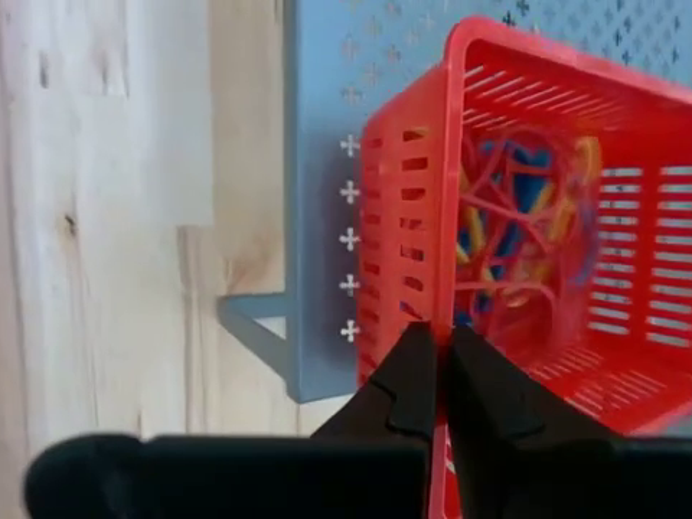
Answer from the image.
Are the camera and the point at (382, 421) separated by more than 14 centimetres? Answer: nope
Compute the depth of the point at (369, 420) in camera coordinates. A rough figure will do. Don't use digits. Answer: six centimetres
Measure the point at (418, 349) to the point at (630, 413), straight line. A rough figure will do. Don't use digits. Answer: thirteen centimetres
How far from the point at (503, 382) is the point at (159, 362)? A rough figure will do. Don't use digits. Answer: twenty-six centimetres
distance from camera to the point at (418, 349)? A rough figure will do. Don't use digits. Answer: nine centimetres
Could you tell me how far apart the point at (382, 421) and the point at (343, 245) really are? A rough figure will do. Don't use digits. Answer: eleven centimetres
